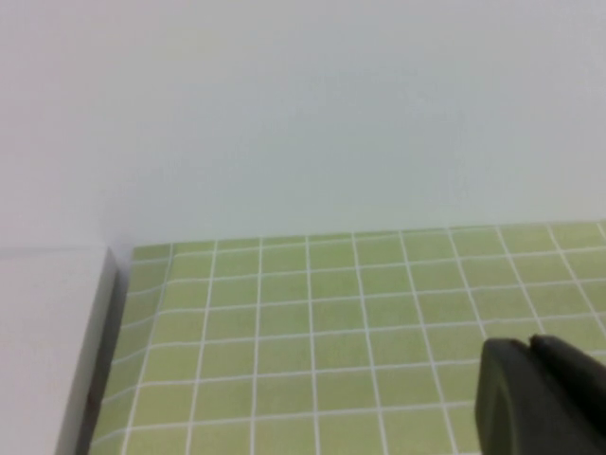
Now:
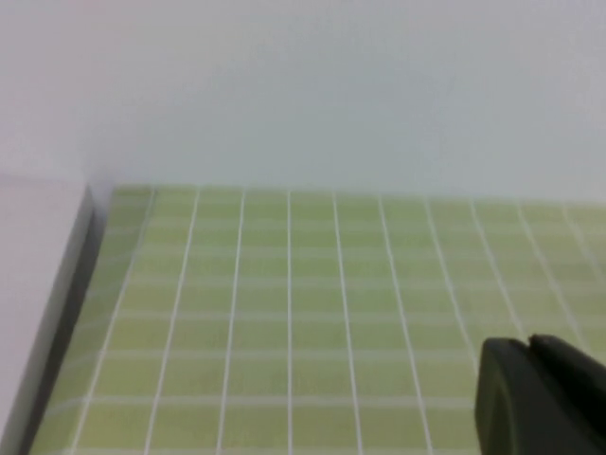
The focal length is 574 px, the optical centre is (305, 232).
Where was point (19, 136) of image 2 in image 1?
[36, 211]
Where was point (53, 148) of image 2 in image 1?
[70, 218]
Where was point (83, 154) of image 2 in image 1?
[100, 221]
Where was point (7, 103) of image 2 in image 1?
[20, 181]
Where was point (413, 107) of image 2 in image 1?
[422, 141]
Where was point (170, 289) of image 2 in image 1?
[192, 355]
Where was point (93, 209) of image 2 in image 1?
[116, 269]
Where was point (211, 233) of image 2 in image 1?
[230, 289]
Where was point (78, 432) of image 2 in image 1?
out of view
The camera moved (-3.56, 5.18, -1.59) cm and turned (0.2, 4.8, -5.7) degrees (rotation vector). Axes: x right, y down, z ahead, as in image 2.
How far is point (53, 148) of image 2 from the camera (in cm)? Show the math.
In image 1: (70, 218)
Lens distortion: small
Corrected for the turn = (70, 218) rotated by (-0.2, -4.8, 5.7) degrees = (14, 193)
Parallax in y = 193 - 148 = 45 px
Pixels from centre = 193 - 232 = -39 px
Depth = (focal length * move down - pixels from centre * move ahead) / parallax = (574 * 5.18 - (-39) * (-1.59)) / 45 = (2973.32 - 62.01) / 45 = 2911.31 / 45 = 64.7 cm
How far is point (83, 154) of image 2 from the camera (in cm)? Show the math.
In image 1: (100, 221)
Lens distortion: small
Corrected for the turn = (100, 221) rotated by (-0.2, -4.8, 5.7) degrees = (46, 199)
Parallax in y = 199 - 154 = 45 px
Pixels from centre = 199 - 232 = -33 px
Depth = (focal length * move down - pixels from centre * move ahead) / parallax = (574 * 5.18 - (-33) * (-1.59)) / 45 = (2973.32 - 52.47) / 45 = 2920.85 / 45 = 64.9 cm
